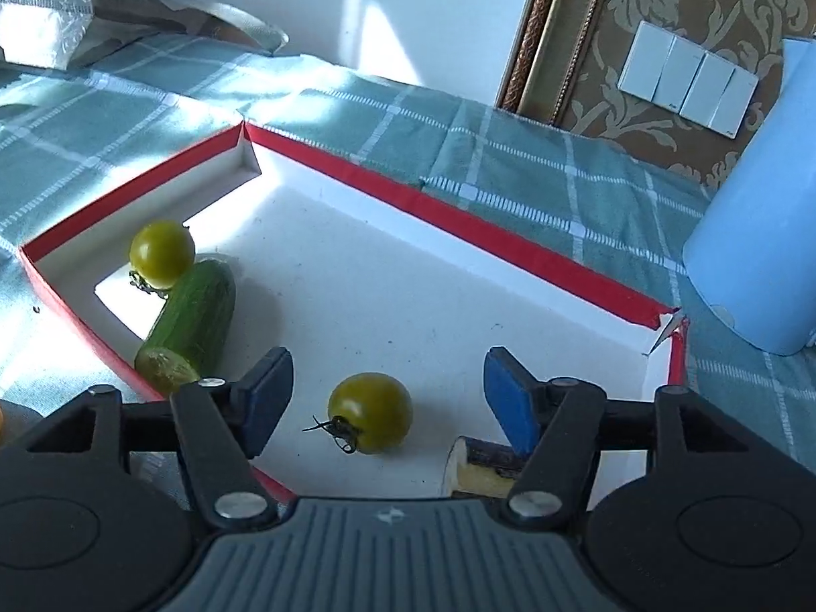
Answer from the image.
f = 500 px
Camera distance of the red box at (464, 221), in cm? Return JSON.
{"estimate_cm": 30.0}
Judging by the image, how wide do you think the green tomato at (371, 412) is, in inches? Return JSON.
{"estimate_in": 1.4}
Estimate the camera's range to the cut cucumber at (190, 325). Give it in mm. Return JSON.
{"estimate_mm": 201}
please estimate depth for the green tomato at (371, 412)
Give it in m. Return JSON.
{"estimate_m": 0.189}
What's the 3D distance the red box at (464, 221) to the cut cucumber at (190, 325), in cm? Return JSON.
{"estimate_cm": 17.0}
